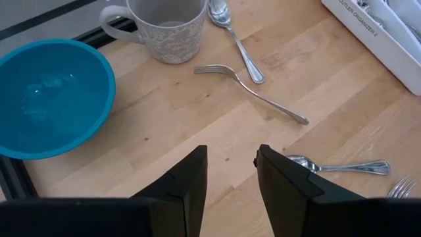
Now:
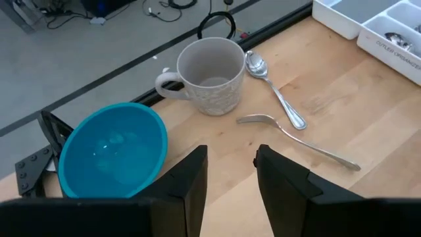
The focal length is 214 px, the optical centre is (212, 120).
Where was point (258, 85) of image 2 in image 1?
[219, 34]
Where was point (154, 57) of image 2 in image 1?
[107, 0]
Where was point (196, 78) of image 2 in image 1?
[150, 17]
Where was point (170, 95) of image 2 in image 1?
[119, 36]
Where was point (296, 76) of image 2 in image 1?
[259, 28]
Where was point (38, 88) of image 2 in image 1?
out of view
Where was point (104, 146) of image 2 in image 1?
[37, 90]
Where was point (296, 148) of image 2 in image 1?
[252, 102]
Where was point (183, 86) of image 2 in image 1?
[135, 27]
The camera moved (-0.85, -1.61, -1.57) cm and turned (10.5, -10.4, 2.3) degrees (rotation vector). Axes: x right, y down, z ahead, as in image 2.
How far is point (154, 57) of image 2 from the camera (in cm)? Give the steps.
Match in image 1: (107, 0)
Lens distortion: small
With the camera's turn undone = (107, 0) rotated by (-10.5, 10.4, -2.3) degrees = (154, 56)
Parallax in y = 56 - 57 = -1 px, too small to triangulate
Depth ≈ 169.4 cm
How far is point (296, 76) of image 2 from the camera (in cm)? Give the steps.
Match in image 1: (259, 28)
Lens distortion: small
With the camera's turn undone = (259, 28) rotated by (-10.5, 10.4, -2.3) degrees = (295, 65)
Parallax in y = 65 - 76 = -11 px
Pixels from centre = 65 - 120 = -55 px
Depth = (focal length × move down - pixels from centre × move ahead) / parallax = (214 × (-1.61) - (-55) × (-1.57)) / (-11) = (-344.54 - 86.35) / (-11) = -430.89 / (-11) = 39.2 cm
